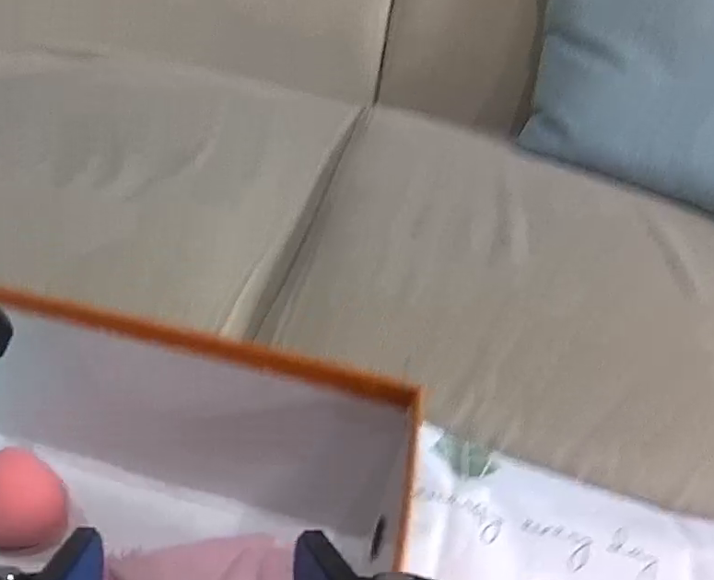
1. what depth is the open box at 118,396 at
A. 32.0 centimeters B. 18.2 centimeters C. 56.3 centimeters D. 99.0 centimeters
A.
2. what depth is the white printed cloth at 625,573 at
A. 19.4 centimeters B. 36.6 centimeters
B.
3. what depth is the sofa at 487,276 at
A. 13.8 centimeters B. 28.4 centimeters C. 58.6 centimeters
C.
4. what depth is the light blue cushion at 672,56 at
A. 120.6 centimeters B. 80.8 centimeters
B.
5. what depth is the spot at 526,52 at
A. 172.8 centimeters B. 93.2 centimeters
B.
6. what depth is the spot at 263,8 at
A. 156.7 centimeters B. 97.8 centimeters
B.
